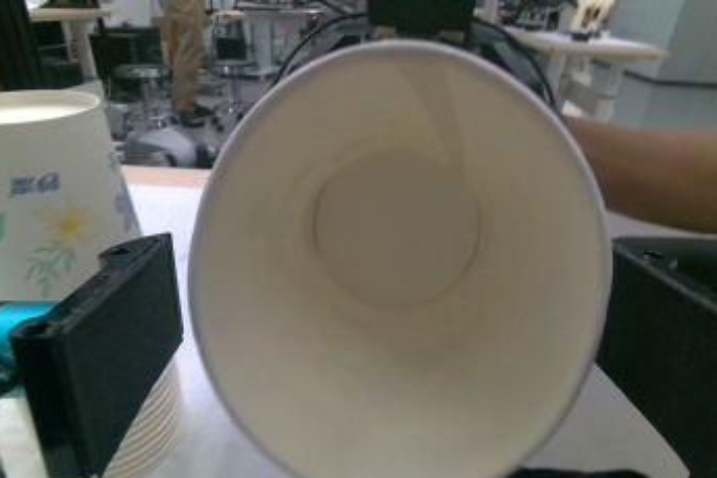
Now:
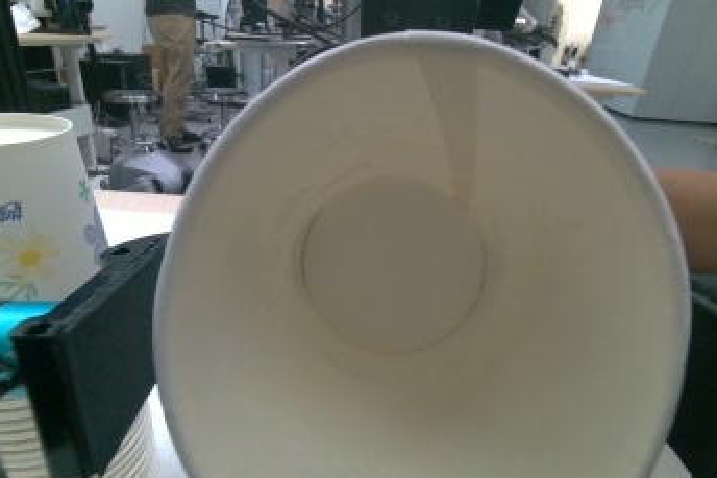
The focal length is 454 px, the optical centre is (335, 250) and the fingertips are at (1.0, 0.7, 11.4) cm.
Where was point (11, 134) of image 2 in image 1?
[44, 111]
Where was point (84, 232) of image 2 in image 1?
[114, 202]
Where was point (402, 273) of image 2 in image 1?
[409, 233]
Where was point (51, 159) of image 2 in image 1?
[82, 134]
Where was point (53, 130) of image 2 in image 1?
[82, 106]
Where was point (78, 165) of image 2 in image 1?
[106, 139]
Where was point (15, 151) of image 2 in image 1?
[50, 126]
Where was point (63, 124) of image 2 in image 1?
[91, 100]
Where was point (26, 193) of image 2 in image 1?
[62, 165]
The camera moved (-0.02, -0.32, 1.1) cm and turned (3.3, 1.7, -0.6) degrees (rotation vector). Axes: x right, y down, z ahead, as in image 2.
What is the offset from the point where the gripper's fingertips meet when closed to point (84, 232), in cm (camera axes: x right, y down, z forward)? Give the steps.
In image 1: (114, 202)
Lens distortion: small
Without the rotation = (114, 202) rotated by (-3.3, -1.7, 0.6) degrees = (99, 225)
Disparity in x = 99 − 84 = 15 px
Pixels from centre = 99 − 335 = -236 px
Depth = (focal length × move right − pixels from centre × move ahead) / disparity = (454 × (-0.02) − (-236) × 1.1) / 15 = (-9.08 − (-259.6)) / 15 = 250.52 / 15 = 16.7 cm
Right of the camera = (x − centre x) × depth / focal length = (84 − 335) × 16.7 / 454 = -9.2 cm
Down from the camera = (y − centre y) × depth / focal length = (232 − 250) × 16.7 / 454 = -0.7 cm
Offset = (right, down, depth) − fingertips = (-9.2, -0.7, 16.7) − (1.0, 0.7, 11.4) = (-10.2, -1.4, 5.3) cm
Between the fingers? no
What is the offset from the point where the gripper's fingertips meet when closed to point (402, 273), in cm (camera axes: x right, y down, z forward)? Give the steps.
In image 1: (409, 233)
Lens distortion: small
Without the rotation = (409, 233) rotated by (-3.3, -1.7, 0.6) degrees = (395, 260)
Disparity in y = 260 − 273 = -13 px
Pixels from centre = 260 − 250 = 10 px
Depth = (focal length × move down − pixels from centre × move ahead) / disparity = (454 × (-0.32) − 10 × 1.1) / (-13) = (-145.28 − 11) / (-13) = -156.28 / (-13) = 12.0 cm
Right of the camera = (x − centre x) × depth / focal length = (402 − 335) × 12.0 / 454 = 1.8 cm
Down from the camera = (y − centre y) × depth / focal length = (273 − 250) × 12.0 / 454 = 0.6 cm
Offset = (right, down, depth) − fingertips = (1.8, 0.6, 12.0) − (1.0, 0.7, 11.4) = (0.8, -0.1, 0.6) cm
Between the fingers? maybe
